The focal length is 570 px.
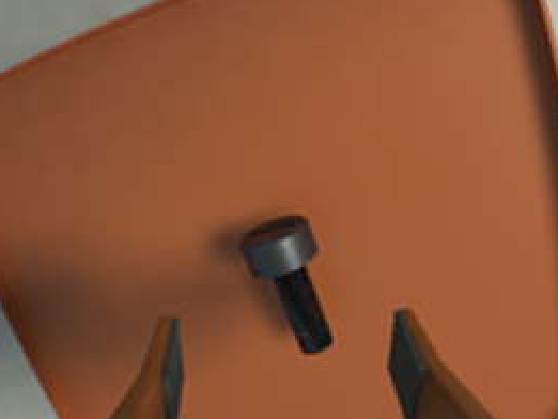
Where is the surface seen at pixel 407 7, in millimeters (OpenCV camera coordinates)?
(50, -78, 206)

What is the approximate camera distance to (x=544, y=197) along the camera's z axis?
219 mm

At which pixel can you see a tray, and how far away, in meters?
(332,129), 0.229 meters

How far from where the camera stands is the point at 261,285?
26.0 cm

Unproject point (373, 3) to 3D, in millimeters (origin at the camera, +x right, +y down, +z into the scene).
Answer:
(37, -80, 208)

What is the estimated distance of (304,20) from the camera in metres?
0.216

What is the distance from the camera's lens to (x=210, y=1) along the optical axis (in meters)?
0.221

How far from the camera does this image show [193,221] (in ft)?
0.840

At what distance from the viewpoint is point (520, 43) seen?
20.1 centimetres

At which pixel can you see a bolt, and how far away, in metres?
[291, 283], 0.232 metres

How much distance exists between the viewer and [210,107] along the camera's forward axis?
0.236 m

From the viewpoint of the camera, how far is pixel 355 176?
0.233 metres
